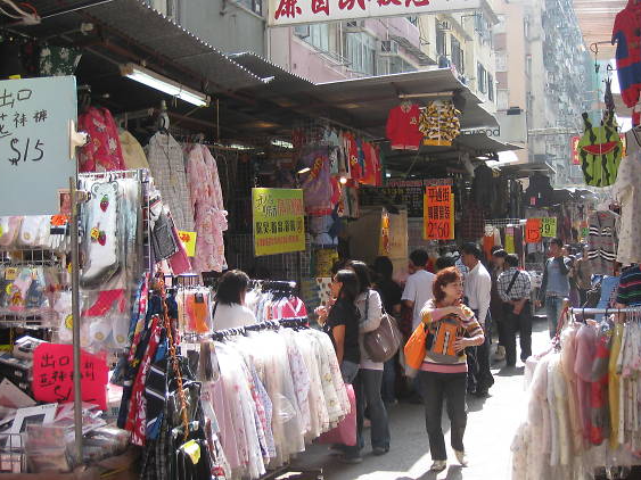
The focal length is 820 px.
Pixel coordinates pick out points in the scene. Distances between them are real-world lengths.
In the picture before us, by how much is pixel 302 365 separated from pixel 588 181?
496cm

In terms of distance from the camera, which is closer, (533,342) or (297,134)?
(297,134)

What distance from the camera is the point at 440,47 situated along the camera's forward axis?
113ft

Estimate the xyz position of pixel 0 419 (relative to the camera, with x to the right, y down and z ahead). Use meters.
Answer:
(-1.78, 1.00, 4.64)

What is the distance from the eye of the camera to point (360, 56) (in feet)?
83.0

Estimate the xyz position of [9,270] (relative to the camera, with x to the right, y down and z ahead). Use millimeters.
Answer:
(-1921, 187, 5157)

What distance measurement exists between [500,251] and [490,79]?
33.6 metres

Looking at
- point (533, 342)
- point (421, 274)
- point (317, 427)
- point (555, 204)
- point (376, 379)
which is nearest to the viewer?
point (317, 427)

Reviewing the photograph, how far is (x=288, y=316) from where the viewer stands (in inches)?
301

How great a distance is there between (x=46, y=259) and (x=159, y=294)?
3.57 feet

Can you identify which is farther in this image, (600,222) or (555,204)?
(555,204)

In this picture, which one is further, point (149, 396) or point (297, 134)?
point (297, 134)

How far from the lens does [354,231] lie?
12.8 m

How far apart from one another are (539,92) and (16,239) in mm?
52765

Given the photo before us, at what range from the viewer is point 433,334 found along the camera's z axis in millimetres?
7200

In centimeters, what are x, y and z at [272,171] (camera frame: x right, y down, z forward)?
(-61, -88, 1049)

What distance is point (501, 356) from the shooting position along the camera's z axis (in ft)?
48.5

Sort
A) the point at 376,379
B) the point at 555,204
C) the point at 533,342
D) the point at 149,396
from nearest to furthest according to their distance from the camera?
the point at 149,396 → the point at 376,379 → the point at 533,342 → the point at 555,204

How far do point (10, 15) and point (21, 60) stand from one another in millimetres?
541

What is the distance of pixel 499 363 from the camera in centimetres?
1424

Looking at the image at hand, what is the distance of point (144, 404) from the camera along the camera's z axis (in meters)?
4.40

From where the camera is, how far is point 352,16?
8.88m

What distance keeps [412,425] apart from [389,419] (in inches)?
18.4
